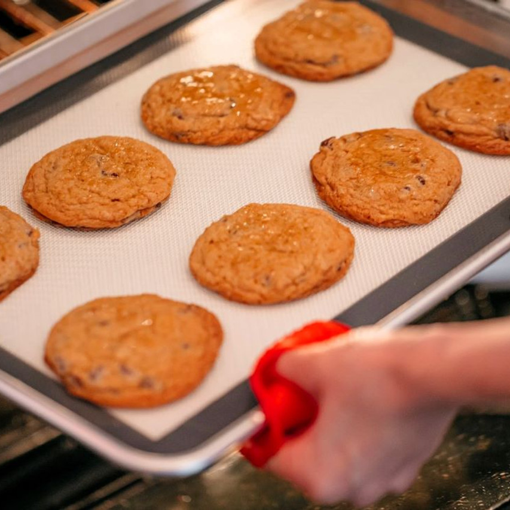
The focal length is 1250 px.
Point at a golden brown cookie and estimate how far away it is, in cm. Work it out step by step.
Pixel: (133, 349)
Opposite edges: (44, 357), (220, 343)
Apparent size = √((220 − 44)² + (357 − 343)²) = 177 px
Real size ≈ 9.3 cm
Distance from the camera = focal length × real size / apparent size = 1250 × 9.3 / 177 = 65.7 cm
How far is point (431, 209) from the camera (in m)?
0.758
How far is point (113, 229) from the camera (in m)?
0.762
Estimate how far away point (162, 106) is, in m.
0.834
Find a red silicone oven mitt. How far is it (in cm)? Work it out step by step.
Pixel: (284, 394)
Opposite edges: (257, 466), (312, 322)
Apparent size = √((312 − 257)² + (466 − 322)²) = 154 px
Real size ≈ 7.6 cm
Distance from the camera = focal length × real size / apparent size = 1250 × 7.6 / 154 = 61.7 cm
